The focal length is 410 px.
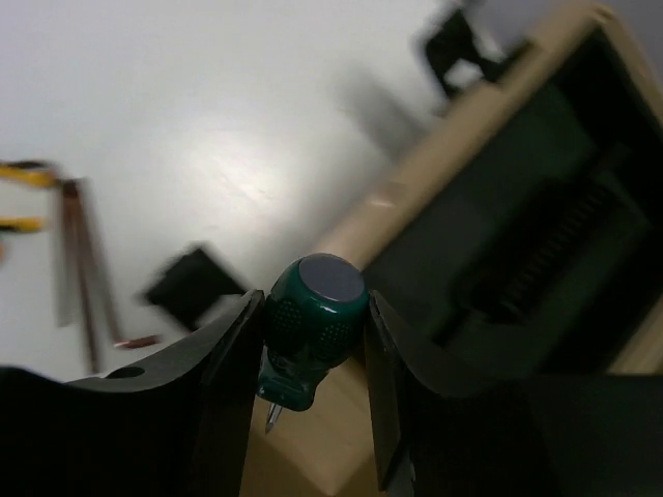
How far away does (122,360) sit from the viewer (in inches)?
14.69

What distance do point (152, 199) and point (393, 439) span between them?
1.181 ft

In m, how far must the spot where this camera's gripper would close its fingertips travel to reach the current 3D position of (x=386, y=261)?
0.159

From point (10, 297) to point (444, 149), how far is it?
37.8 cm

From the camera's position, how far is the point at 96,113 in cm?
36.2

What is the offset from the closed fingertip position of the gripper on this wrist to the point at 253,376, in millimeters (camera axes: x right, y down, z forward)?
(-17, 19, -31)

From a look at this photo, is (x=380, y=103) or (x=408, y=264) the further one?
(x=380, y=103)

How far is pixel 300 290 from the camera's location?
4.81 inches

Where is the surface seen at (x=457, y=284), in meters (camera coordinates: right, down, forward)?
(0.098, 0.023, 0.318)

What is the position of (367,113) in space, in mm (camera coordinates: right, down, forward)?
(37, -149, 427)

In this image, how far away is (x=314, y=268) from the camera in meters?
0.130

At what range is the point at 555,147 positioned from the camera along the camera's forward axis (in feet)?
1.109

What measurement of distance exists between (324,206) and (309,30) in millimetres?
179

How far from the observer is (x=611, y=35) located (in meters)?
0.292

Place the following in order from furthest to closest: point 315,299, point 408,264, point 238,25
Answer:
1. point 238,25
2. point 408,264
3. point 315,299

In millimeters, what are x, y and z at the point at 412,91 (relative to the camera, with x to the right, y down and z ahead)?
(88, -178, 440)

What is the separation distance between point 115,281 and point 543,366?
38.5 centimetres

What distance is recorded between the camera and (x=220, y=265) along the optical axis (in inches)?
10.00

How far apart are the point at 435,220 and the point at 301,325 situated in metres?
0.214

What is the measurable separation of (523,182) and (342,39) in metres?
0.236

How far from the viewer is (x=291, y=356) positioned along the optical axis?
129 millimetres

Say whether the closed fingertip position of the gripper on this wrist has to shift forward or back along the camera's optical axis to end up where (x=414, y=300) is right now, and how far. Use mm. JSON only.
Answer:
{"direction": "forward", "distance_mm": 159}

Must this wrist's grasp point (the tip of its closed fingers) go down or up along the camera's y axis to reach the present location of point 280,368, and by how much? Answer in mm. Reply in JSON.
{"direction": "down", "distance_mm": 22}

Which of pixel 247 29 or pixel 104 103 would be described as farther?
pixel 247 29

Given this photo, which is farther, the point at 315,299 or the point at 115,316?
the point at 115,316

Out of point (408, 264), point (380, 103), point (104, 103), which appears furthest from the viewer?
point (380, 103)

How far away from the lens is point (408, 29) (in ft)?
1.432
